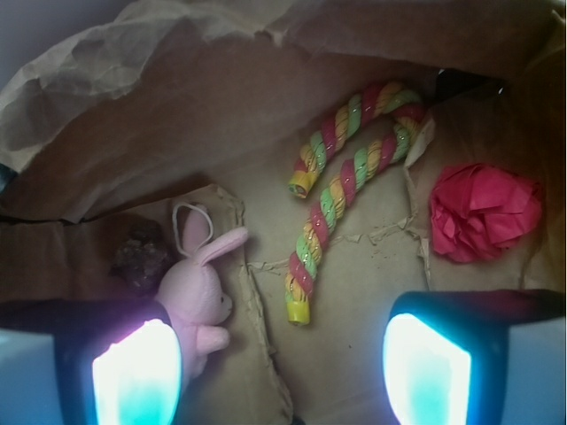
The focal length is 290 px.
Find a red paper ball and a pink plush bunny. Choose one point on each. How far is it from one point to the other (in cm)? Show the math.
Red paper ball: pixel (482, 213), depth ≈ 13.9 cm
Pink plush bunny: pixel (199, 293), depth ≈ 15.4 cm
Gap in the image plane ≈ 14.8 cm
Depth gap = 15.4 − 13.9 = 1.5 cm
Distance = √(gap in the image plane² + depth gap²) = √(14.8² + 1.5²) = 14.9 cm
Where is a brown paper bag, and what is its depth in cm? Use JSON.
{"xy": [177, 97], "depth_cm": 13.3}
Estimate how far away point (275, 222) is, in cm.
18.6
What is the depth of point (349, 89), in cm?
17.0
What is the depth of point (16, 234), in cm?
12.4
